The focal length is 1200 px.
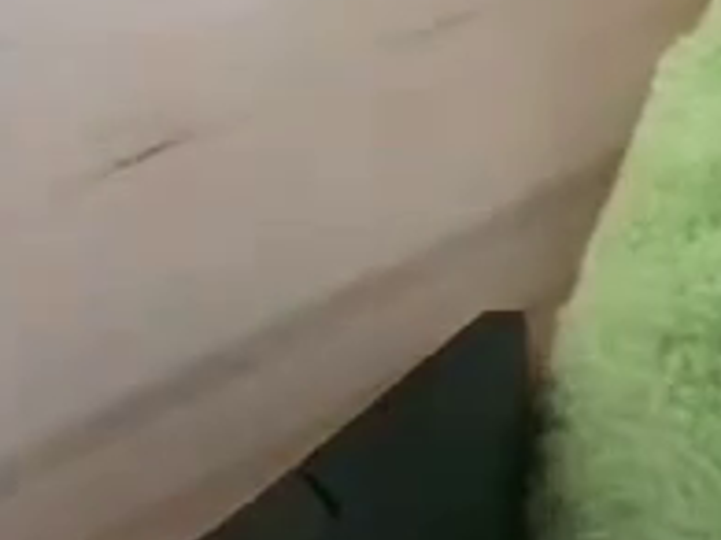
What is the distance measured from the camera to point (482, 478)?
0.273ft

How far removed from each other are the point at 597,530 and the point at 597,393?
0.44 inches

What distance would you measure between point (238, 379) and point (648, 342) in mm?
36

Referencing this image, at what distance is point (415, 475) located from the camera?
0.250 feet

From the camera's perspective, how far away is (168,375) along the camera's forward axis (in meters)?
0.108

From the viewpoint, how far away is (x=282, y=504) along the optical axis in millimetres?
74

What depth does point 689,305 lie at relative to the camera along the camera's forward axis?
101 mm

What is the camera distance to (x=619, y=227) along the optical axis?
107mm

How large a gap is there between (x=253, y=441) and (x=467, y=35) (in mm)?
45

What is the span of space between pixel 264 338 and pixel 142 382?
0.035 feet

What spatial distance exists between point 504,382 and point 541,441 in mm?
14

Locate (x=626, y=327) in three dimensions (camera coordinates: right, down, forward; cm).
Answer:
(2.3, 0.5, 10.2)

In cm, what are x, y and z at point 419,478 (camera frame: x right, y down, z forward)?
(0.4, 1.3, 7.6)

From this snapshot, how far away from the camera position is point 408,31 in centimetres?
12.0

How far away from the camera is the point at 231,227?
0.368ft

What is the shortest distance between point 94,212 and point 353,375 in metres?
0.027

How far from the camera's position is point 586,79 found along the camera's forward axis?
12.1cm

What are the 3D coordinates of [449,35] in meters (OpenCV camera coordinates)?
(0.009, -0.024, 0.120)
